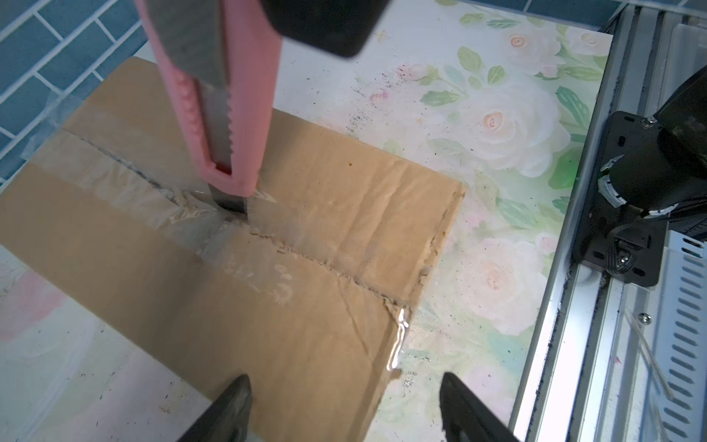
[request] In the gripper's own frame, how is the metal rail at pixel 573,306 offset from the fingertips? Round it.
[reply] 0.24 m right, 0.08 m down, 0.13 m forward
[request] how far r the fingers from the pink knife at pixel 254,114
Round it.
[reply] about 0.09 m
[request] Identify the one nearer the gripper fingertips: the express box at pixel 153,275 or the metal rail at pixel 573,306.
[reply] the express box
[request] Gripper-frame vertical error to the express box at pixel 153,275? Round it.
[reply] 0.02 m up
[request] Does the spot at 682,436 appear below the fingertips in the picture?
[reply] yes
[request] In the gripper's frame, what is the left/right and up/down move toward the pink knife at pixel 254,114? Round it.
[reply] 0.02 m left, 0.09 m up
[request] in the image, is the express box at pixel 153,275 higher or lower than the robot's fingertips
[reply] higher
